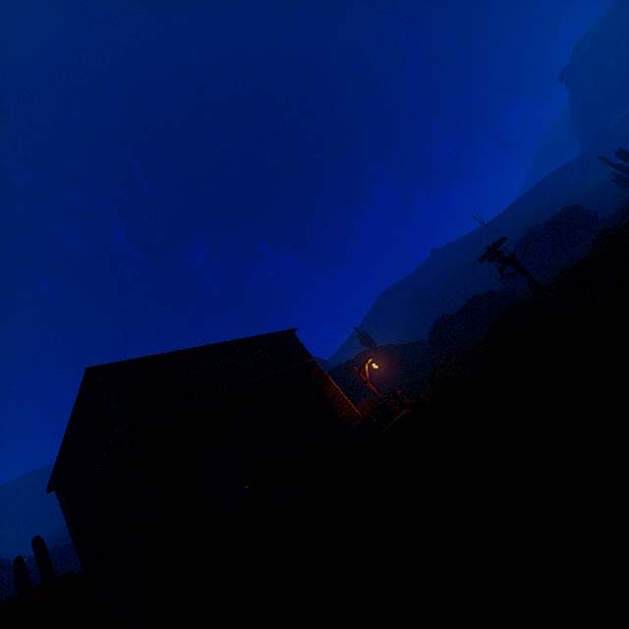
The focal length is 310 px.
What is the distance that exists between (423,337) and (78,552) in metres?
62.2

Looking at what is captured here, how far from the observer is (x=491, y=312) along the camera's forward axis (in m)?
27.1

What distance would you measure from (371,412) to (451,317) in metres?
18.6

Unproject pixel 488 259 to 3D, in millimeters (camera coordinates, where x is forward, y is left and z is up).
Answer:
(15992, -8871, 2774)

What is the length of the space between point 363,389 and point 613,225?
26.4 meters

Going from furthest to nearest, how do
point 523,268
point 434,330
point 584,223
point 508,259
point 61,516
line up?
1. point 61,516
2. point 584,223
3. point 434,330
4. point 523,268
5. point 508,259

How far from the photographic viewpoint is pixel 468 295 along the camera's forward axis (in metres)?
59.4

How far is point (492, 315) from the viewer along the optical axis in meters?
27.0

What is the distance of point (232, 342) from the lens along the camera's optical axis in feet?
47.5

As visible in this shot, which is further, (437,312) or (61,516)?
(61,516)

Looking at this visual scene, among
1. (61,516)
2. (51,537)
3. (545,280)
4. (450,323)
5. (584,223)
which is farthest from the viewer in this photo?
(61,516)

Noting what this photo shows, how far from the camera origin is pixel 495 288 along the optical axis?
55.1 meters

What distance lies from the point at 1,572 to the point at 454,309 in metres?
69.1

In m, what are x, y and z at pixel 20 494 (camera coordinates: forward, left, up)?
(79.38, 74.29, -45.52)

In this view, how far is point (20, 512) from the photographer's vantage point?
240 ft

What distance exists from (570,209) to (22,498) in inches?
4900

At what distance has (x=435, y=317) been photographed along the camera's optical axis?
64.4m

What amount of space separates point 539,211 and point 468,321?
47.1 metres

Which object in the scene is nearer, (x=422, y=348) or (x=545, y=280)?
(x=545, y=280)

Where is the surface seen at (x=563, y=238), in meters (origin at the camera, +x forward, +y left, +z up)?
(35.47, -28.10, 8.59)

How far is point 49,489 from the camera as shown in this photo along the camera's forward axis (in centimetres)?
1362

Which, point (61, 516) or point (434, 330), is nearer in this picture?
point (434, 330)

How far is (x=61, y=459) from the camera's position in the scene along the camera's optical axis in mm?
12555
